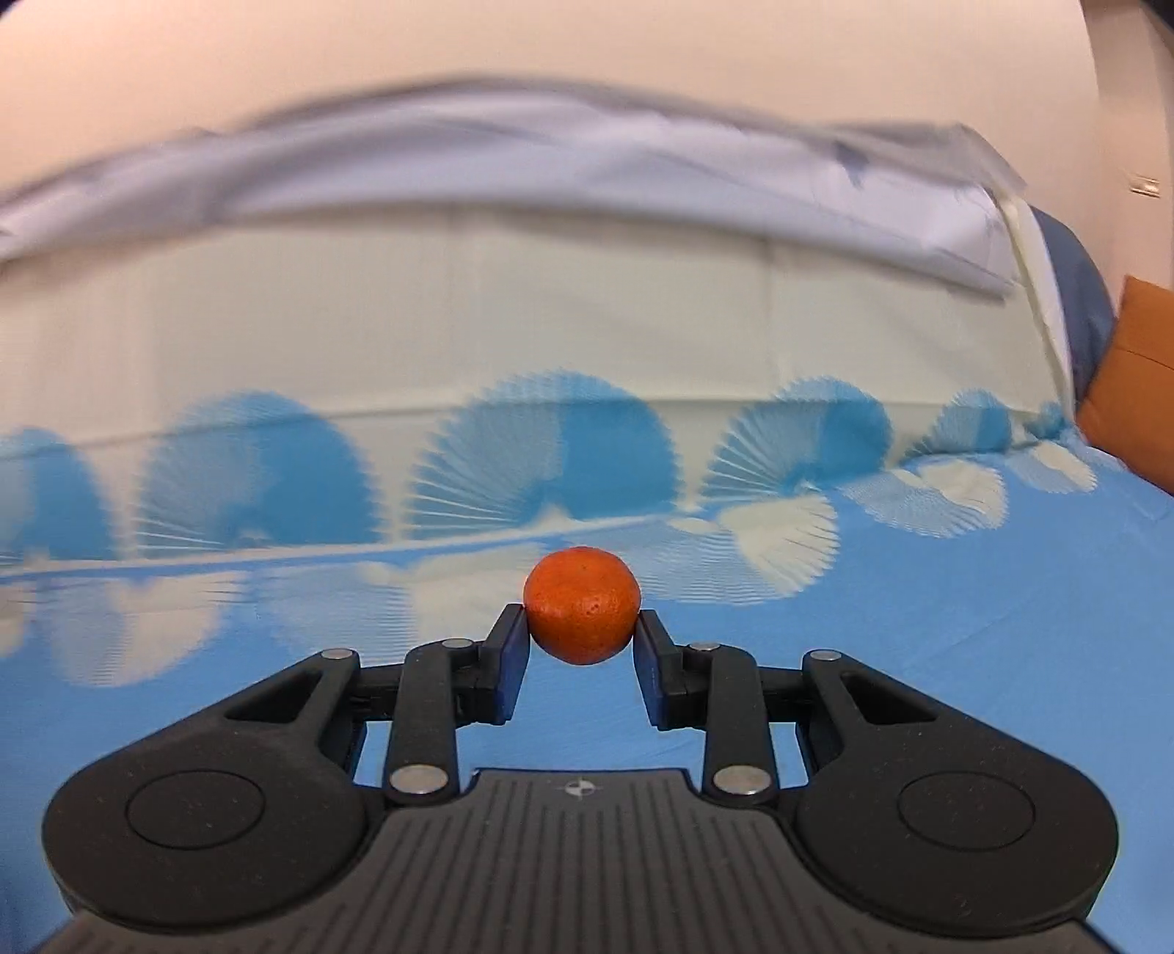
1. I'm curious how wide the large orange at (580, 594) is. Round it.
The large orange at (580, 594): about 0.03 m.
